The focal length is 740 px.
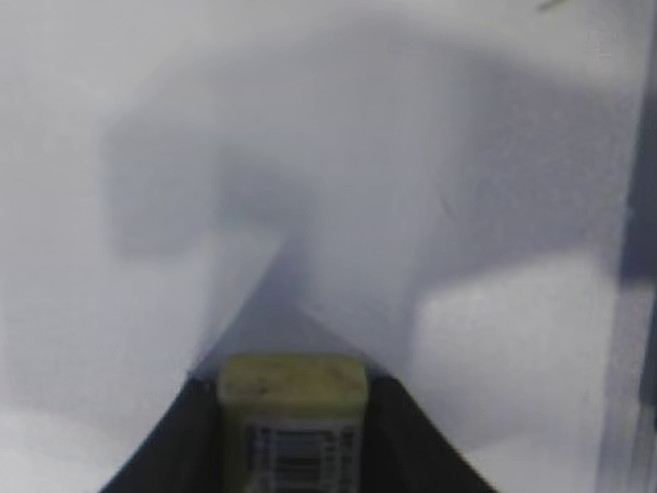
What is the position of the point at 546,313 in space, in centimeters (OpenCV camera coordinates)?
(3.3, 1.0, 11.4)

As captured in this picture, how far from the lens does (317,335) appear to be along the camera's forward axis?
115mm

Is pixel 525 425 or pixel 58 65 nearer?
pixel 58 65

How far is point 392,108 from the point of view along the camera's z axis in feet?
0.330

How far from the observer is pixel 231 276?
0.360 feet

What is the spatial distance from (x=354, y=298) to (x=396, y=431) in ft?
0.074

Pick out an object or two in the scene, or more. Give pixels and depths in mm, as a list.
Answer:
- eraser (292, 460): 109 mm

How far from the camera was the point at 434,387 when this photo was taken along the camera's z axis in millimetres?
119

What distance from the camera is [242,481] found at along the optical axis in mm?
110

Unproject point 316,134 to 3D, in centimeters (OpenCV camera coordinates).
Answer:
(-0.2, -1.5, 10.2)

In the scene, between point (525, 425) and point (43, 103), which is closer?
point (43, 103)

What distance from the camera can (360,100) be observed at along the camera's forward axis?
10.0cm

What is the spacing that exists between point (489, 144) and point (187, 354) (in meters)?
0.055

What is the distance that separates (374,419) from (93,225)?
4.8cm

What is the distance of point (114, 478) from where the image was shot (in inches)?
3.41

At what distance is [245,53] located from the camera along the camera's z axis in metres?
0.097

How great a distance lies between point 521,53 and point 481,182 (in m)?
0.018
